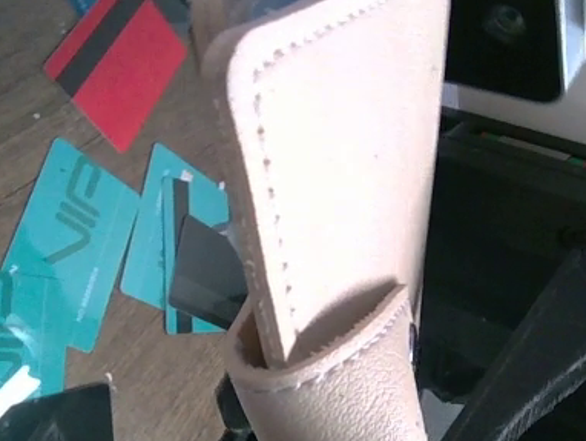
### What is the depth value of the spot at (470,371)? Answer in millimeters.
155

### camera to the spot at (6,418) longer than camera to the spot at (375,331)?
Yep

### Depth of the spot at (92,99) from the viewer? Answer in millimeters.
306

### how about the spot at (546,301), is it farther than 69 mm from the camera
Yep

